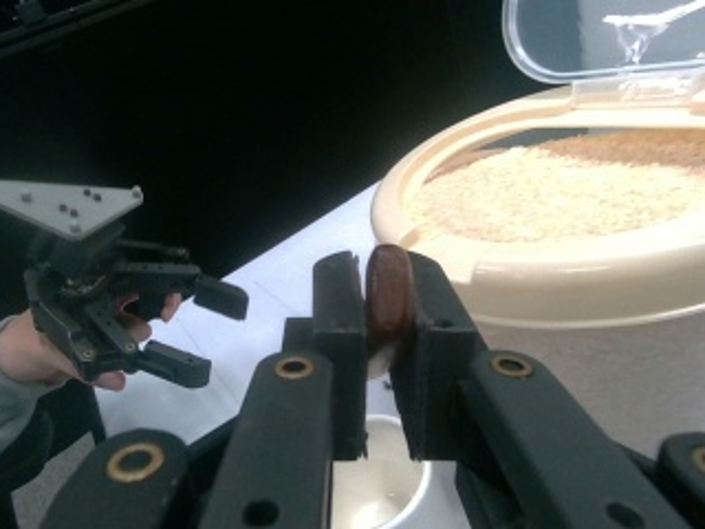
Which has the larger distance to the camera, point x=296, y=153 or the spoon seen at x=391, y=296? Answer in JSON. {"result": "point x=296, y=153"}
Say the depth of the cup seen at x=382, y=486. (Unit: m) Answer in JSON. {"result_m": 0.260}
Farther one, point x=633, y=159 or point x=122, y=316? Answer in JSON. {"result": "point x=122, y=316"}
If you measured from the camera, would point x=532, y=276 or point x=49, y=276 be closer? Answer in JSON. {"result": "point x=532, y=276"}
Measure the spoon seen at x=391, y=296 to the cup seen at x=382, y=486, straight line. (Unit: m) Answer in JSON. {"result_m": 0.207}
